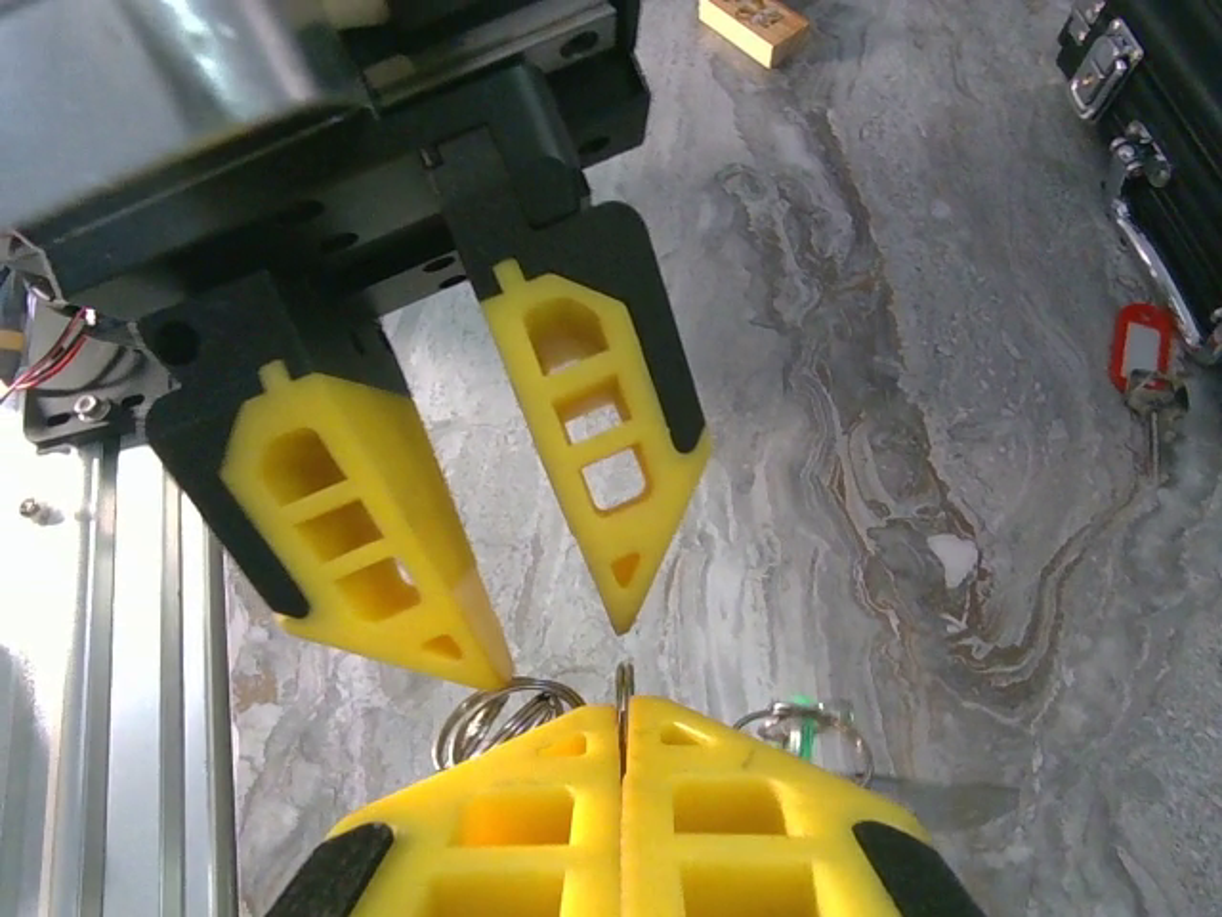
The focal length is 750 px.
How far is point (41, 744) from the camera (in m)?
0.29
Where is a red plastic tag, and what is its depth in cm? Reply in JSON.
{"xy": [1142, 342], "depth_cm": 32.6}
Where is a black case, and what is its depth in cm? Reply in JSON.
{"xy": [1169, 94], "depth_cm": 31.8}
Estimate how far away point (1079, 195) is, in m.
0.36
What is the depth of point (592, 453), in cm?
11.5
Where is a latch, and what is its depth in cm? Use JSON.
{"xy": [1114, 56], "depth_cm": 33.6}
